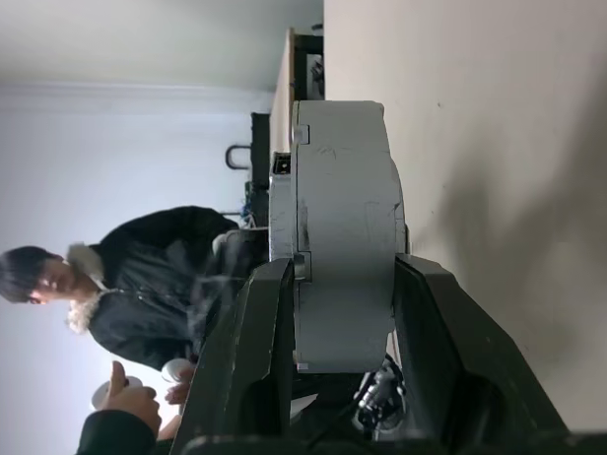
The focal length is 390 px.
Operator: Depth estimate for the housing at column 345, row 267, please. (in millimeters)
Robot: approximately 96 mm
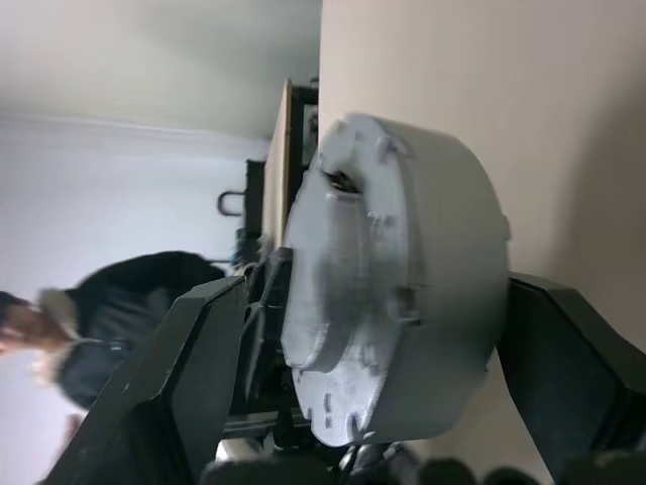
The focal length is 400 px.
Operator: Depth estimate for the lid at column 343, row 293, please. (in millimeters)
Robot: approximately 92 mm
